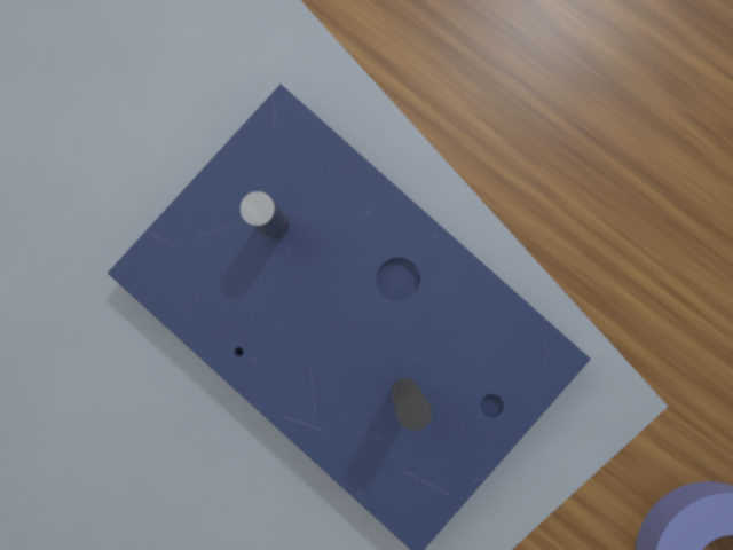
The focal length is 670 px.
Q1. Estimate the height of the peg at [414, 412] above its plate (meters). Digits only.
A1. 0.058

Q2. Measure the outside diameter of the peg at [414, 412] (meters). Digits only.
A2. 0.012

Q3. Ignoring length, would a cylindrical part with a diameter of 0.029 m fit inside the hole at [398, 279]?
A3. No.

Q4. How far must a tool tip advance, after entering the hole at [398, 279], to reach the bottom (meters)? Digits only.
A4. 0.005

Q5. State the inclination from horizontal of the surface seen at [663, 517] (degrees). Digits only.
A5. 90

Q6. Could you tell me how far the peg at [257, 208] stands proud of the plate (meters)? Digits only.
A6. 0.046

